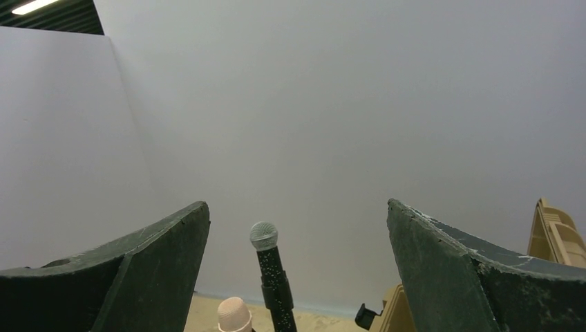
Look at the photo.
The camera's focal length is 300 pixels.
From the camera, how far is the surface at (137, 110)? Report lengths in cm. I'd estimate 97 centimetres.
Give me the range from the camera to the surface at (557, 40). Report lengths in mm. The surface at (557, 40) sits about 536 millimetres away.
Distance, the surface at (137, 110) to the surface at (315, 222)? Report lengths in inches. Looks like 27 inches.
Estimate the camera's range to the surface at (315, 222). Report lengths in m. Looks like 0.84 metres.
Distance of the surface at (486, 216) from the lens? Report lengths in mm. Estimated at 668 millimetres.
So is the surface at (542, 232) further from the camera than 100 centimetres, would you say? nope
